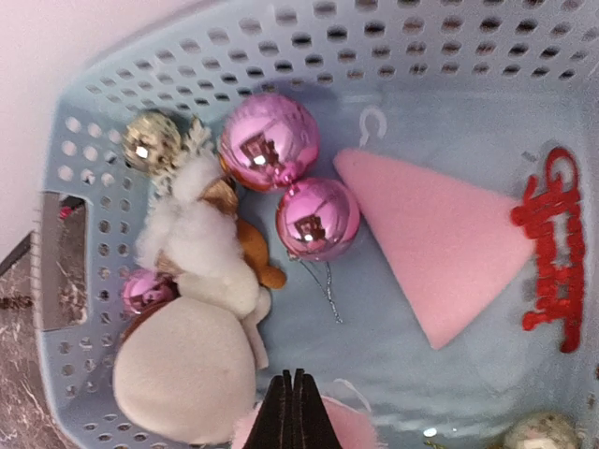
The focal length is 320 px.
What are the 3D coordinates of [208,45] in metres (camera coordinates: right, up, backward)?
(-0.035, 0.076, -0.118)

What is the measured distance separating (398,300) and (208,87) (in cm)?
14.3

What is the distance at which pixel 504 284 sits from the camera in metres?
0.120

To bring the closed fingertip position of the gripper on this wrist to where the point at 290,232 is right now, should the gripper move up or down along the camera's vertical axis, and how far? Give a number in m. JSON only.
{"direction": "up", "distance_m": 0.049}

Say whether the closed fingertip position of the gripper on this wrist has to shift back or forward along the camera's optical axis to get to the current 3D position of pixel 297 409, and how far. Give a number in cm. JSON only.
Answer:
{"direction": "back", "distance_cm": 2.1}

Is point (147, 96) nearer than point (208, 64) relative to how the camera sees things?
No

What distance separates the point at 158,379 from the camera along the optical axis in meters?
0.136

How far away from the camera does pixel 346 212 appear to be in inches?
5.26

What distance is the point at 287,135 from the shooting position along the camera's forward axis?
0.137 metres

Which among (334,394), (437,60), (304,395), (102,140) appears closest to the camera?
(304,395)

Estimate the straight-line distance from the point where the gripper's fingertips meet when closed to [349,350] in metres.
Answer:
0.065

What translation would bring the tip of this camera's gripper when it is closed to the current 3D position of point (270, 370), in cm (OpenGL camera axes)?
(-1.2, -2.9, -7.2)

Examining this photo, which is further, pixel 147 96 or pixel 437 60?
pixel 147 96

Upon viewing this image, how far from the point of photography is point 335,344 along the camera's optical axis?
154mm

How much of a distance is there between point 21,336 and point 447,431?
50.3cm

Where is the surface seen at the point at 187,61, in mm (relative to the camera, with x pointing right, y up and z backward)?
(-48, 75, -129)

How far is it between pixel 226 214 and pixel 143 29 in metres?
0.119

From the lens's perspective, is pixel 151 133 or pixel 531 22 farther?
pixel 151 133

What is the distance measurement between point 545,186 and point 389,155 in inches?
3.11

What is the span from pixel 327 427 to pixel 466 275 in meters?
0.096

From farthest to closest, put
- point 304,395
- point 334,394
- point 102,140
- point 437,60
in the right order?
1. point 102,140
2. point 334,394
3. point 437,60
4. point 304,395

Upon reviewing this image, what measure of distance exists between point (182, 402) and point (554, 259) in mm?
188

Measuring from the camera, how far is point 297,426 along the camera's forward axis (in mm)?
65

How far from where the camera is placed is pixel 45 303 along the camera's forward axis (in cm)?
14.0

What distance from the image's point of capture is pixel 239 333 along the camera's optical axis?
154 mm

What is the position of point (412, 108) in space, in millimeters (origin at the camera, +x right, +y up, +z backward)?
(60, 58, -144)

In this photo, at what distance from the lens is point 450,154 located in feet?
0.447
